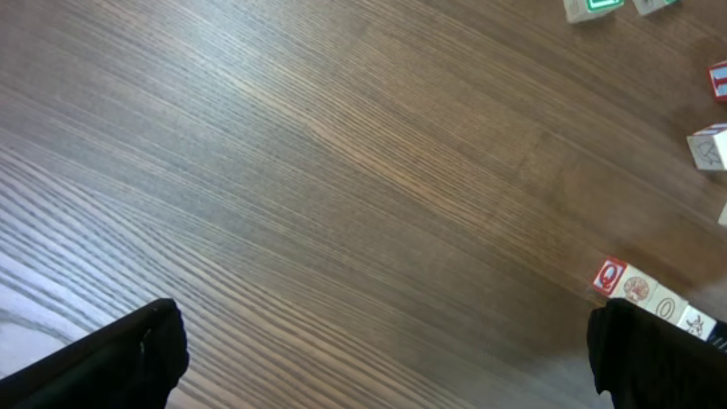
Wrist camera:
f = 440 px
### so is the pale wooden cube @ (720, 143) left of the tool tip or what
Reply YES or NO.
NO

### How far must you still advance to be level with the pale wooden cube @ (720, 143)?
9.4 inches

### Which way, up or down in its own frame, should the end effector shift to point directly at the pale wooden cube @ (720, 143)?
down

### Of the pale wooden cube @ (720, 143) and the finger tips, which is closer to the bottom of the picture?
the finger tips

